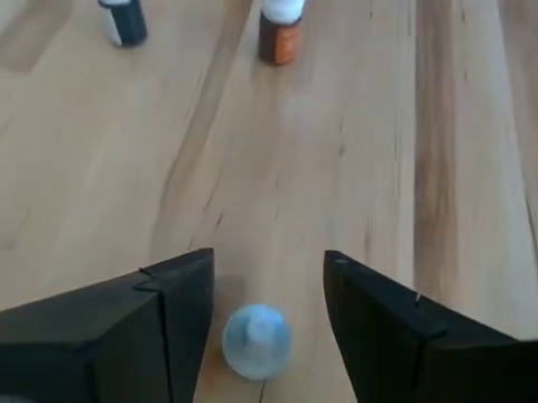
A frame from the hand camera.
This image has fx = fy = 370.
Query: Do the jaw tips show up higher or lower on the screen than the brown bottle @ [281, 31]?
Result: lower
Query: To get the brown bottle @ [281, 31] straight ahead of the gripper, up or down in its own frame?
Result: up
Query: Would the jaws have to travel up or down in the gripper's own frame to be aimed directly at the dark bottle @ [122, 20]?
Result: up
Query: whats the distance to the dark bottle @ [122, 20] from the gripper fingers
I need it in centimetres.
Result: around 13.8 centimetres
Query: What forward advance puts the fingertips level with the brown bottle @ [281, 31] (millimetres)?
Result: around 83 millimetres
